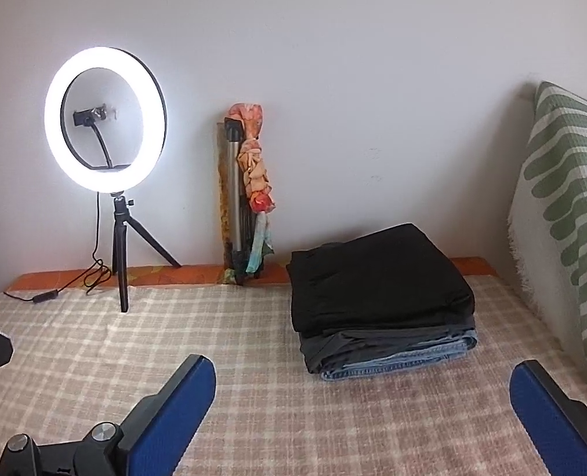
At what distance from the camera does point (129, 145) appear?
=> 24 inches
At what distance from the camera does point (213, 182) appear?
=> 25 inches
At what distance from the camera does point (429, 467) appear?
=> 12 inches
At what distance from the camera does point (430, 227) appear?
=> 27 inches
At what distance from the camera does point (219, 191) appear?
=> 26 inches
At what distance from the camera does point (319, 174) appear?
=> 25 inches
